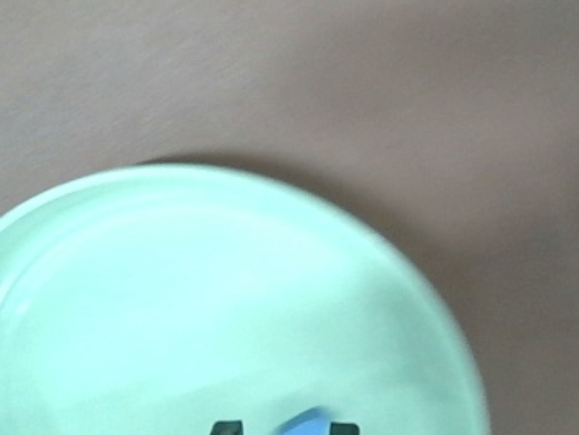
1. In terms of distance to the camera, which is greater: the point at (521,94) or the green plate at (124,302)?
the green plate at (124,302)
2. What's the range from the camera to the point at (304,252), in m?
0.215m
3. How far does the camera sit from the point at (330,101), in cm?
20.7cm
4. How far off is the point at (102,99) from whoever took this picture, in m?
0.216m
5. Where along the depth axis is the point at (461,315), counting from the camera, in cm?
21.8cm
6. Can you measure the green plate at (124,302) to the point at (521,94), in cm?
15.4cm
